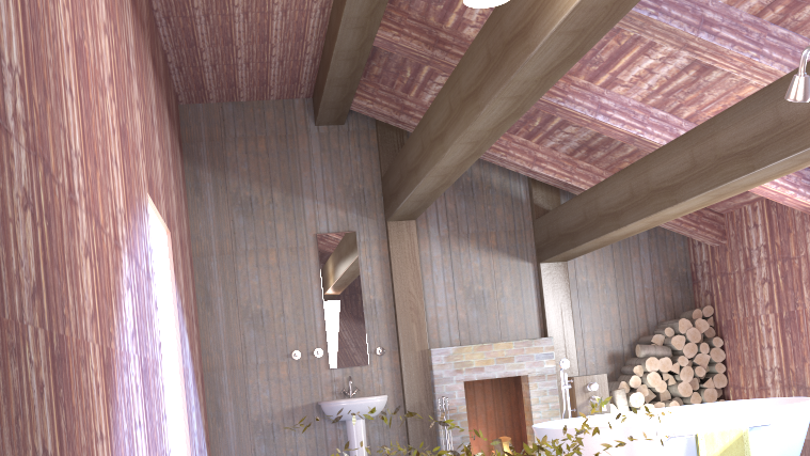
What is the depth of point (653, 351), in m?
8.401
